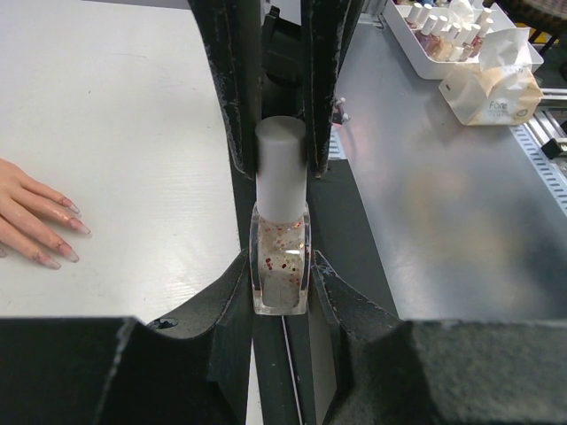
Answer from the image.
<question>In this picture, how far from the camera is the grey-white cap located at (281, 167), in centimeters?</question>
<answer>roughly 10.3 centimeters</answer>
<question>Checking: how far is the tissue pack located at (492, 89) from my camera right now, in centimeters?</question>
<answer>roughly 55.3 centimeters</answer>
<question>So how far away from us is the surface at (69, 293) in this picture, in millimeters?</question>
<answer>roughly 341 millimeters</answer>
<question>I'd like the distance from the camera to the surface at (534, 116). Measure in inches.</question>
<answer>roughly 26.1 inches</answer>
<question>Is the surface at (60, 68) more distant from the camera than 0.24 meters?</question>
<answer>yes</answer>
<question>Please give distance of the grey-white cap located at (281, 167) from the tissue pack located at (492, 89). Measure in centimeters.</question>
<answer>roughly 59.2 centimeters</answer>
